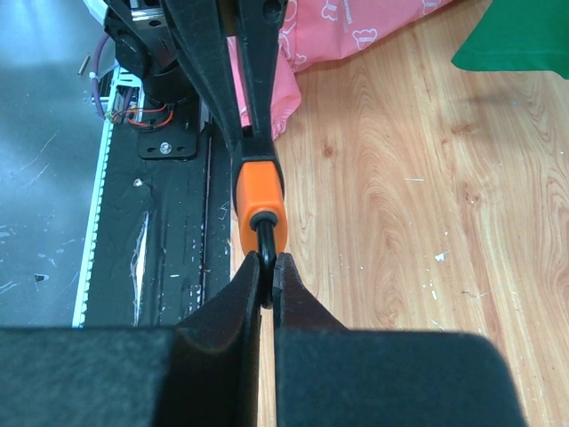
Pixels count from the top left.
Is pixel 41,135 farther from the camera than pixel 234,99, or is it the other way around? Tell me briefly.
Looks like pixel 41,135.
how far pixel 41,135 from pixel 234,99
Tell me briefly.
Roughly 405 millimetres in a straight line.
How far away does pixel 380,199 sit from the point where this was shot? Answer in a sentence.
The depth is 433 millimetres.
